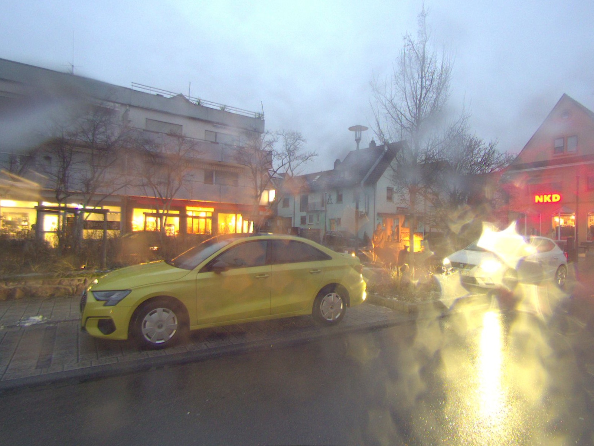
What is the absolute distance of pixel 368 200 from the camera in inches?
1465

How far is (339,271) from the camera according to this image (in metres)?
6.02

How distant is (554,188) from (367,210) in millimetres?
16429

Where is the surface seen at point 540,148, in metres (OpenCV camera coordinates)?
(21.98, -6.50, 32.76)

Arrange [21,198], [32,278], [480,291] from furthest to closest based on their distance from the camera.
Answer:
[21,198] > [480,291] > [32,278]

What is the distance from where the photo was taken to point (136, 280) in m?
4.67

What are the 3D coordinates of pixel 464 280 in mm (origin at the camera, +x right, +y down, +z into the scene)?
(4272, 1399, 9267)

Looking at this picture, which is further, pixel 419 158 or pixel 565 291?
pixel 565 291

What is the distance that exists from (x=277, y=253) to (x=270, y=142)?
287 inches

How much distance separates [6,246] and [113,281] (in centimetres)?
723

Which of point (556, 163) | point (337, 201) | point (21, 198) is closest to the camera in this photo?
point (21, 198)

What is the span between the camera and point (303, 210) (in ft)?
154

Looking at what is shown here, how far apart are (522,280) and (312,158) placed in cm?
671

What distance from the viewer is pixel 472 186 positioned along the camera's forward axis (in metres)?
18.0

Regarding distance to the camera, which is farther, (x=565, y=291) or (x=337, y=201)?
(x=337, y=201)

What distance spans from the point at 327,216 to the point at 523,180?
19.7m

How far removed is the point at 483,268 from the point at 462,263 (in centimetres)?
53

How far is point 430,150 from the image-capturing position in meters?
8.18

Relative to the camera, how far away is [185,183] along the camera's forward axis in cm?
2468

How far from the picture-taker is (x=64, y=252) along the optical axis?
28.7ft

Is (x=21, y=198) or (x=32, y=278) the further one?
(x=21, y=198)

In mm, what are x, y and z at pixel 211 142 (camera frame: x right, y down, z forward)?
(-5996, -5420, 25644)

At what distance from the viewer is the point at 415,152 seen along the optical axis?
8.06m
